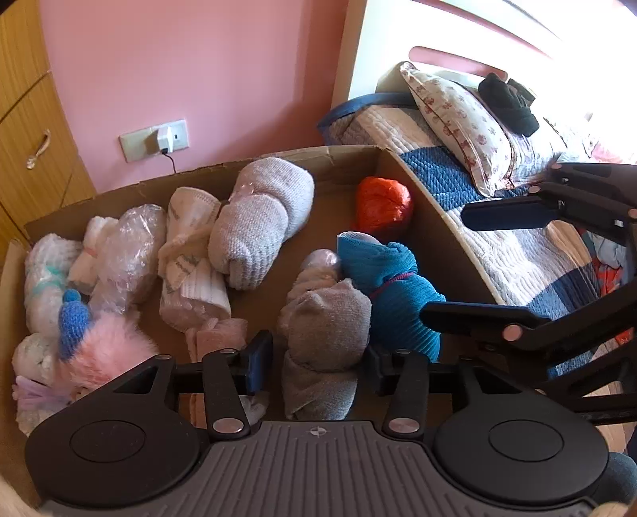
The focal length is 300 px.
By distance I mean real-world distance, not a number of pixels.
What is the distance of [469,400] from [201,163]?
0.811 meters

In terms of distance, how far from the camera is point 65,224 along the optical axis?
16.6 cm

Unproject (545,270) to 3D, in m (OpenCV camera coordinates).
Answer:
(0.435, -0.006, 0.456)

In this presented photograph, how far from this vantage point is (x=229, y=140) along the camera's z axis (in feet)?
2.293

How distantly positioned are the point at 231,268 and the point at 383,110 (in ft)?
2.047

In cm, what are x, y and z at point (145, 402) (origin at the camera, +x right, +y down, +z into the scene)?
(-4.3, 3.2, 6.1)

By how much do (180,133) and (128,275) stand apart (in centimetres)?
61.7

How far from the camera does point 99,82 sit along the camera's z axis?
16.09 inches

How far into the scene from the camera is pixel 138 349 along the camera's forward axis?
131mm

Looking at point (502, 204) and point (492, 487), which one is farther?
point (502, 204)

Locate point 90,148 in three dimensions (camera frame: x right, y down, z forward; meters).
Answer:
(-0.548, -0.301, 0.519)

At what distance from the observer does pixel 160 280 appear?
0.175 meters

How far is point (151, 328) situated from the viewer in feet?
0.525

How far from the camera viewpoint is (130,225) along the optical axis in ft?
0.527

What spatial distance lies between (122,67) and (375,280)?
0.666 meters

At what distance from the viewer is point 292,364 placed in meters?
0.135

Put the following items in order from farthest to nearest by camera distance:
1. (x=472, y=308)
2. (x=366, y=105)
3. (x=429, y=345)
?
(x=366, y=105) → (x=429, y=345) → (x=472, y=308)

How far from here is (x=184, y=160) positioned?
689 mm

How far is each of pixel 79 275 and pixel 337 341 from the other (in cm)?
17.8

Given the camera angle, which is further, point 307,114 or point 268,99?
point 307,114

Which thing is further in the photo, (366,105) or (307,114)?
(307,114)

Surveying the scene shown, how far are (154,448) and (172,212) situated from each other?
0.162m

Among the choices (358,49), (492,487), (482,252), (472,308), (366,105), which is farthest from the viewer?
(366,105)
